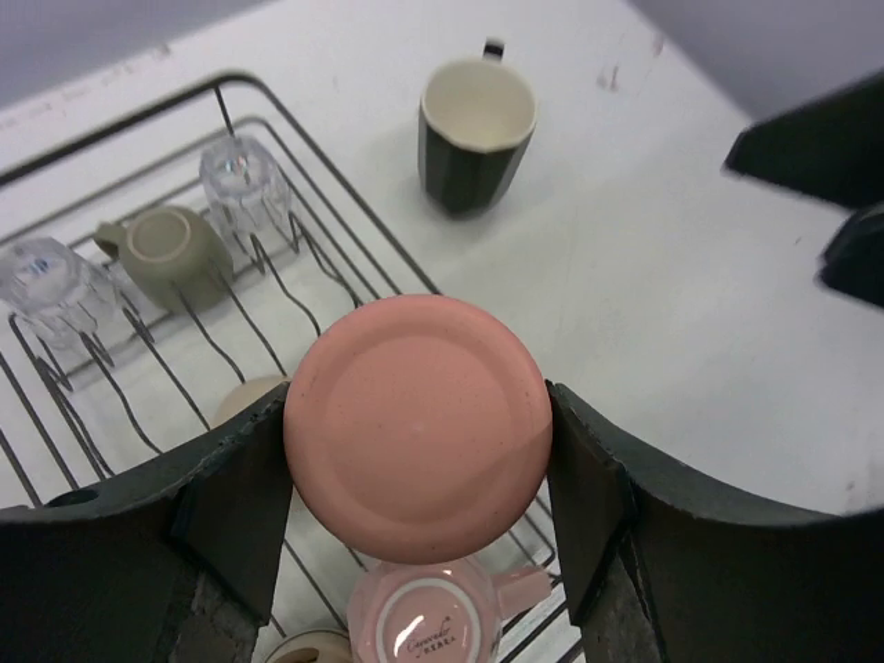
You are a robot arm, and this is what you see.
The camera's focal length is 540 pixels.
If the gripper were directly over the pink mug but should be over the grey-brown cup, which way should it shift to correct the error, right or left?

left

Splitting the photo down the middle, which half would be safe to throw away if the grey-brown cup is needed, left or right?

right

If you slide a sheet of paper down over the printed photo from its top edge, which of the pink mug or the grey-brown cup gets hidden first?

the grey-brown cup

